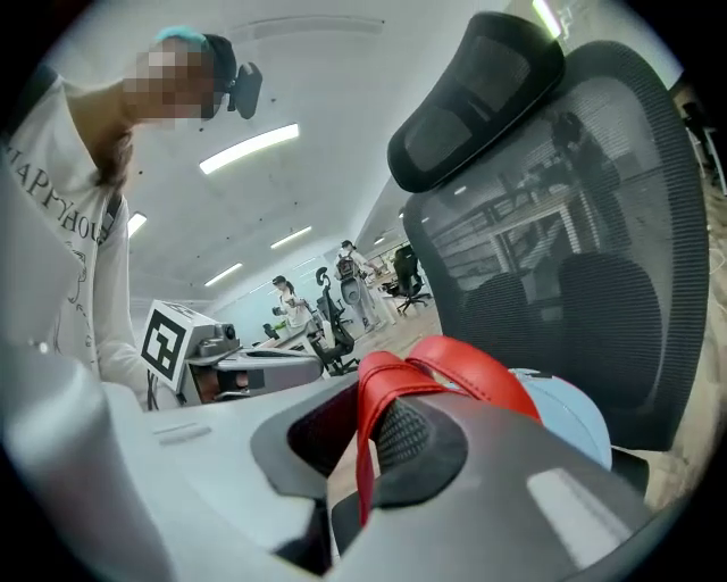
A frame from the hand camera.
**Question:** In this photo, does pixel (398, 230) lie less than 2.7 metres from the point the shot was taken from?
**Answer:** No.

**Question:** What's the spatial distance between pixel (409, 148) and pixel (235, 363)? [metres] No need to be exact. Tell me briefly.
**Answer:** Roughly 0.43 metres.

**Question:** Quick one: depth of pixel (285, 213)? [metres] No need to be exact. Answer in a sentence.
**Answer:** That's 4.36 metres.

